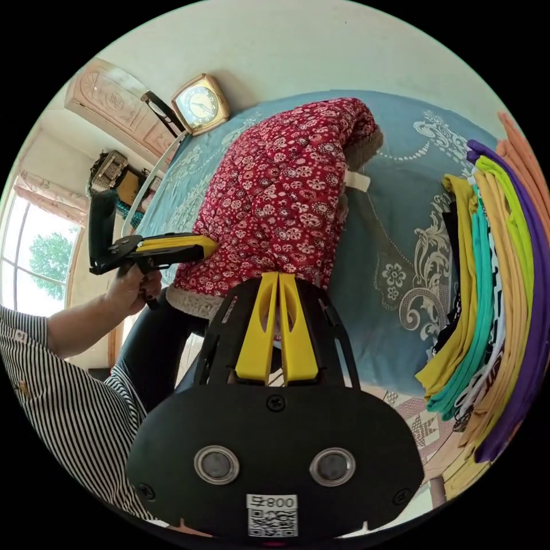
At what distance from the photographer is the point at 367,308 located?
0.206m

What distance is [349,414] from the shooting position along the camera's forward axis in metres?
0.040

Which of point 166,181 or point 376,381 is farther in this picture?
point 166,181

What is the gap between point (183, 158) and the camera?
672mm

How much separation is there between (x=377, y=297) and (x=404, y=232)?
118 millimetres

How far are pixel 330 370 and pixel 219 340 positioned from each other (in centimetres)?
5.3

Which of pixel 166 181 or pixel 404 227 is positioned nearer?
pixel 404 227

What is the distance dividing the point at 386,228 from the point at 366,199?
66mm

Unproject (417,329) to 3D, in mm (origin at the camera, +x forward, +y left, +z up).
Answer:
(167, -196, -69)

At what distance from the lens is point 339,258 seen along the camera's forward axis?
24.0 cm

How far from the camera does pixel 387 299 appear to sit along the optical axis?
0.197 meters

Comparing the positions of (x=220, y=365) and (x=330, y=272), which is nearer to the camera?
(x=220, y=365)

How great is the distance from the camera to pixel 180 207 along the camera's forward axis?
51.2cm

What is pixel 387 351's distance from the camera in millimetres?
179

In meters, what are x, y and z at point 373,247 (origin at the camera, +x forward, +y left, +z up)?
(0.221, -0.150, 0.050)

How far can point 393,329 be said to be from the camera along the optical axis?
183 millimetres

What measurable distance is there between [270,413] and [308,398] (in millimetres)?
14

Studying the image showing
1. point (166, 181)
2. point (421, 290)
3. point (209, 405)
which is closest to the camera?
point (209, 405)

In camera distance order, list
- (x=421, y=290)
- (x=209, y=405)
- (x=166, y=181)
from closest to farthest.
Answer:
(x=209, y=405) < (x=421, y=290) < (x=166, y=181)

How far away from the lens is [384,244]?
0.704 ft

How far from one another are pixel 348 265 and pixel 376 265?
44 mm

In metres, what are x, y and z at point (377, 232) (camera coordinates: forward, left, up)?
(0.223, -0.161, 0.076)

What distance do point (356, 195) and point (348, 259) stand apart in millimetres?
128
